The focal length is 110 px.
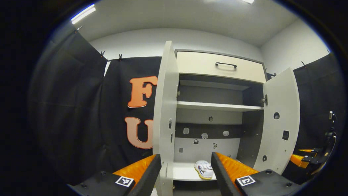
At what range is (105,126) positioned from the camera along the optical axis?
2.624ft

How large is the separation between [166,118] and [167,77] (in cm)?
11.1

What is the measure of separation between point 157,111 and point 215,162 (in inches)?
5.95

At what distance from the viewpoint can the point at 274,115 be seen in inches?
13.19

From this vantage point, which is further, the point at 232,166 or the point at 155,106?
the point at 155,106

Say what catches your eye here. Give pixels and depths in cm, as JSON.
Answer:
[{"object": "shoe cabinet", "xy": [220, 65], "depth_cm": 47.3}]

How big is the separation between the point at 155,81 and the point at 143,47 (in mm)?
1272

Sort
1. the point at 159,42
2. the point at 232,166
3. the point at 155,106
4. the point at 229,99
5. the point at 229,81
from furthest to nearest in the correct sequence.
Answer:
the point at 159,42 → the point at 229,99 → the point at 229,81 → the point at 155,106 → the point at 232,166

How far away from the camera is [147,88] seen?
88.4 centimetres

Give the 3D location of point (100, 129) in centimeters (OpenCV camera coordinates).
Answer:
(-68.2, 29.9, 75.1)

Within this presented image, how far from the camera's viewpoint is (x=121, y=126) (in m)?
0.837

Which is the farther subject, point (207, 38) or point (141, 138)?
point (207, 38)

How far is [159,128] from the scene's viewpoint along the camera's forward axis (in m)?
0.203

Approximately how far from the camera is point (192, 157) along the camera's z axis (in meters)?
0.655

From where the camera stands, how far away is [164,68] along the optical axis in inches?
9.06

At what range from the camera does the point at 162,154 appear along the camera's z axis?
0.223 metres

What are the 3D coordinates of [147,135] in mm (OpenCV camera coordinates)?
(-221, 342, 801)

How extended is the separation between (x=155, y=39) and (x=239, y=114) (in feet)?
6.575
